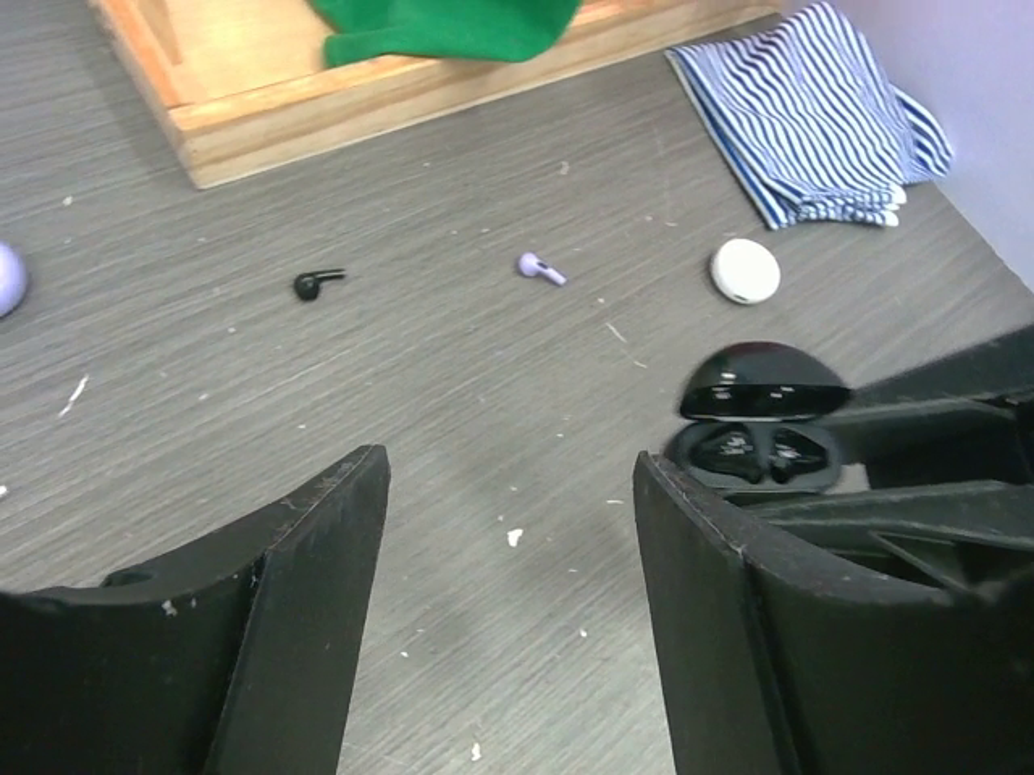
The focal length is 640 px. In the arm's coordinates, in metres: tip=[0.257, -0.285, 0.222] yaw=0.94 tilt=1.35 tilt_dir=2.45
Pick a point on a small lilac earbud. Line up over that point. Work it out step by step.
Small lilac earbud: at (533, 267)
Going straight down, the gripper lands at: (414, 591)
Gap right in the image ≈ 0.061 m
Gap up in the image ≈ 0.203 m
Image right, in the arm's axes = (cos(yaw), sin(yaw)) = (cos(0.94), sin(0.94)) = (0.590, 0.808)
Image up, in the arm's axes = (-sin(yaw), cos(yaw)) = (-0.808, 0.590)
Move = gap right × image right + gap up × image up = 0.061 × (0.590, 0.808) + 0.203 × (-0.808, 0.590) = (-0.128, 0.169) m
New position = tip + move = (0.257, -0.285) + (-0.128, 0.169) = (0.129, -0.116) m
Length of the move = √((-0.128)² + 0.169²) = 0.212 m
Lined up before the move (within 0.02 m)? 0.212 ≥ 0.02, so no
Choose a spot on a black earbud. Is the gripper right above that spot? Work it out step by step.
Black earbud: at (307, 283)
Going straight down, the gripper lands at: (414, 591)
Gap right in the image ≈ -0.075 m
Gap up in the image ≈ 0.168 m
Image right, in the arm's axes = (cos(yaw), sin(yaw)) = (cos(0.94), sin(0.94)) = (0.590, 0.808)
Image up, in the arm's axes = (-sin(yaw), cos(yaw)) = (-0.808, 0.590)
Move = gap right × image right + gap up × image up = -0.075 × (0.590, 0.808) + 0.168 × (-0.808, 0.590) = (-0.180, 0.039) m
New position = tip + move = (0.257, -0.285) + (-0.180, 0.039) = (0.077, -0.246) m
Length of the move = √((-0.180)² + 0.039²) = 0.184 m
Lined up (within 0.02 m)? 0.184 ≥ 0.02, so no
